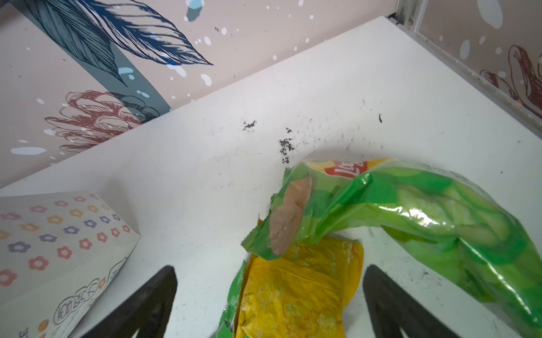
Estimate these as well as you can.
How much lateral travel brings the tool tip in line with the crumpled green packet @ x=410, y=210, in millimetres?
right 81 mm
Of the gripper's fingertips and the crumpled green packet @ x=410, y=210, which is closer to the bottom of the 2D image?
the gripper's fingertips
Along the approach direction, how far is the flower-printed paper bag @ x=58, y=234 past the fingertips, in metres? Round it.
approximately 0.10 m
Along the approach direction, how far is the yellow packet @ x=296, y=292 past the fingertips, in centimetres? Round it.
approximately 4 cm
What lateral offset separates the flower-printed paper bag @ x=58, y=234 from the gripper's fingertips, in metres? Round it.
left 0.25 m
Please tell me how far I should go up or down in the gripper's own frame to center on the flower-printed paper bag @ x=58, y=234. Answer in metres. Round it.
down 0.08 m
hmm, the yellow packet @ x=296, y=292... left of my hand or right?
right
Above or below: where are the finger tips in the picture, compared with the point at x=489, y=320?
above
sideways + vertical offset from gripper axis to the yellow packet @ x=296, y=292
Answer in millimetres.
right 23 mm, down 79 mm
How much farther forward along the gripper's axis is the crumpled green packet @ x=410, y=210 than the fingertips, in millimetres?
approximately 26 mm
